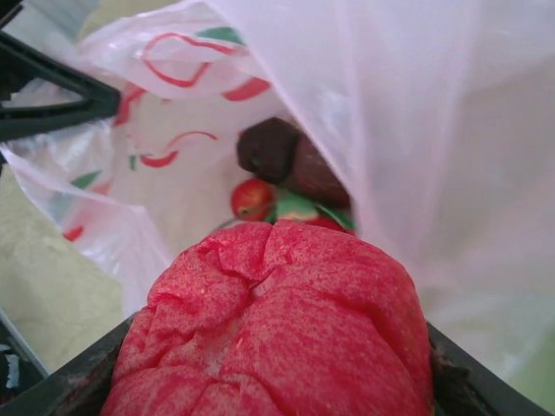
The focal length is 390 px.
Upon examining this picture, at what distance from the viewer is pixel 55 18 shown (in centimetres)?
59.7

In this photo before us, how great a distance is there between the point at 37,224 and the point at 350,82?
497 millimetres

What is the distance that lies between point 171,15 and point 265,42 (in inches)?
1.94

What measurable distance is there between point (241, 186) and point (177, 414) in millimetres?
276

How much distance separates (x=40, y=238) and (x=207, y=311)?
500 millimetres

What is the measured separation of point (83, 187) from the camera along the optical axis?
0.201 m

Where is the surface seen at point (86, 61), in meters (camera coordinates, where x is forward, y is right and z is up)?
(0.186, -0.093, 0.072)

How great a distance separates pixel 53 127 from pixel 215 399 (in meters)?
0.170

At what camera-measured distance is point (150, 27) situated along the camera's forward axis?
0.172m

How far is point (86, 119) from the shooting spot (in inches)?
7.52

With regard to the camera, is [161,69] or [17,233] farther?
[17,233]

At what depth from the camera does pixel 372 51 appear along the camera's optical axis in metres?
0.137

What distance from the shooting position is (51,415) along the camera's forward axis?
0.199 feet

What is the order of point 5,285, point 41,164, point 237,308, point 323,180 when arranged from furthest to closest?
1. point 5,285
2. point 323,180
3. point 41,164
4. point 237,308

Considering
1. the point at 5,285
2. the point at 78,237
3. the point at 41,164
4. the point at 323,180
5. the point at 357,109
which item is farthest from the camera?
the point at 5,285

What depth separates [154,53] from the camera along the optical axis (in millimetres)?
180

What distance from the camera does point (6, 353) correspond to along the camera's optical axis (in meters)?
0.443

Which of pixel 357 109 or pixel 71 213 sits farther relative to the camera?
pixel 71 213

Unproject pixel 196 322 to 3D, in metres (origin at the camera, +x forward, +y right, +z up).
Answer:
(0.080, -0.017, -0.024)

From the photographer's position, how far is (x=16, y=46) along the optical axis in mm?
181

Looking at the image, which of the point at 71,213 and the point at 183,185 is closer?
the point at 71,213

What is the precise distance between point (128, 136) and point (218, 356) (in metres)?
0.181

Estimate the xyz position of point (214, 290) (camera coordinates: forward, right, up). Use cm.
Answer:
(8.6, -1.4, -1.8)
